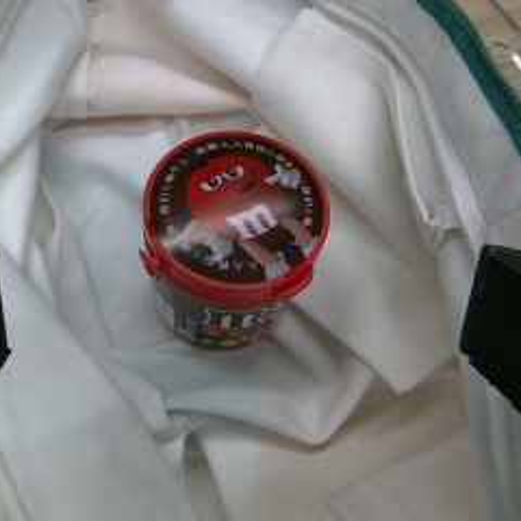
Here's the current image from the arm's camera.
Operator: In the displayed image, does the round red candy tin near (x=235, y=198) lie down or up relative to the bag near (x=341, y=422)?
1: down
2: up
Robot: 2
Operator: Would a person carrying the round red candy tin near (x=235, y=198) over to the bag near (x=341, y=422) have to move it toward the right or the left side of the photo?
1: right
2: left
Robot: 1
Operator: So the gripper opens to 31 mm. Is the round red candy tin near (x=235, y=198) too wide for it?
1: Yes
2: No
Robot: 1
